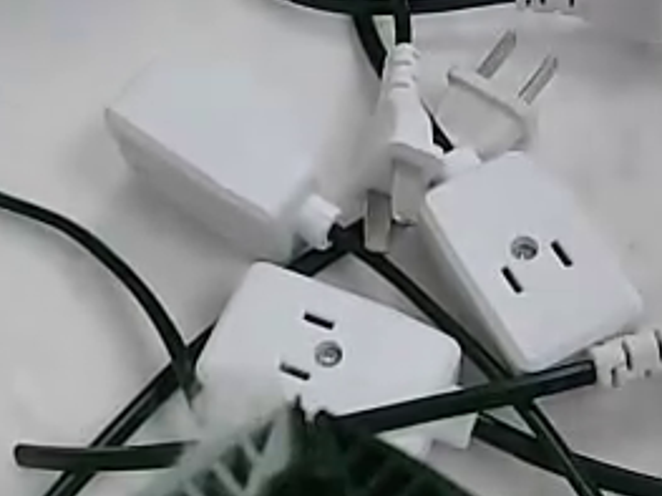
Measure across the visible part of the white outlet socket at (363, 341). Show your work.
Real span ≈ 4.7 cm
Edge pixels: (211, 334), (460, 347)
Span in the image = √((460 − 211)² + (347 − 334)²) = 249 px
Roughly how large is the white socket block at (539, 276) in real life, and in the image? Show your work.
Real span ≈ 4.0 cm
Edge pixels: (466, 171), (589, 347)
Span in the image = √((589 − 466)² + (347 − 171)²) = 215 px
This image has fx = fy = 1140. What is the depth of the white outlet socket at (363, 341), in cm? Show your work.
Distance from the camera = focal length × real span ÷ span in the image = 1140 × 4.7 ÷ 249 = 21.5 cm
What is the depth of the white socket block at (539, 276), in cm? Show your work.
Distance from the camera = focal length × real span ÷ span in the image = 1140 × 4.0 ÷ 215 = 21.2 cm
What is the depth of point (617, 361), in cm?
21.4
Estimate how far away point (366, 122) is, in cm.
24.8
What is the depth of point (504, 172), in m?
0.22
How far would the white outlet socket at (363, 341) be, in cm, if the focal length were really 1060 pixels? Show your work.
Distance from the camera = focal length × real span ÷ span in the image = 1060 × 4.7 ÷ 249 = 20.0 cm
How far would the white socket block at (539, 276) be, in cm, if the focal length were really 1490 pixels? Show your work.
Distance from the camera = focal length × real span ÷ span in the image = 1490 × 4.0 ÷ 215 = 27.7 cm
